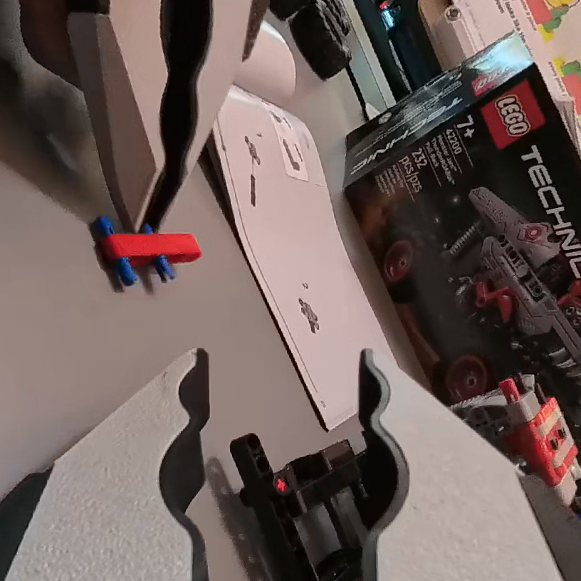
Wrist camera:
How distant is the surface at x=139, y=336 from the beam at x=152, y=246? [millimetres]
32 millimetres

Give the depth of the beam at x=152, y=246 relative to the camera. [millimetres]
202 millimetres

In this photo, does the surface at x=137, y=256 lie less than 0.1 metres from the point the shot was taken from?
nope

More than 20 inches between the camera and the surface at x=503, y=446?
nope

